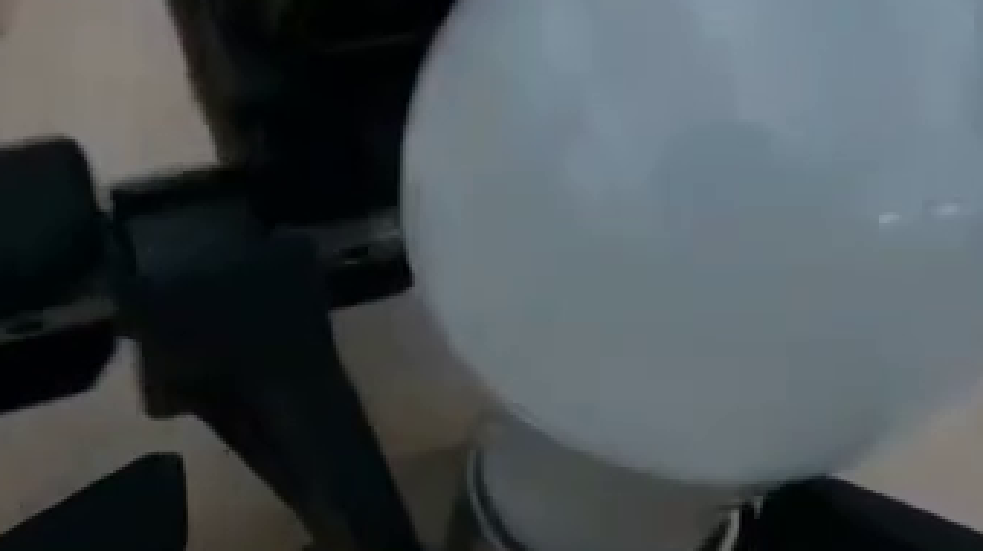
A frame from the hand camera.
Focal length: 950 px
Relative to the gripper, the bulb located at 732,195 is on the right.
